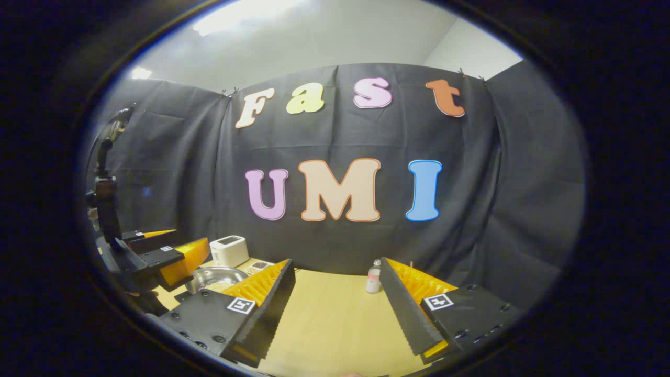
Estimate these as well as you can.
(1) Measure the straight-line distance from point (279,108) to point (278,91).
(A) 16.2 cm
(B) 4.6 cm
(C) 8.7 cm
(D) 30.1 cm
Solution: A
(2) which one is more distant point (216,269) or point (279,108)
(A) point (279,108)
(B) point (216,269)
Solution: A
(3) Estimate the distance from the camera to point (384,101).
(A) 70.0 cm
(B) 257.0 cm
(C) 134.2 cm
Solution: A
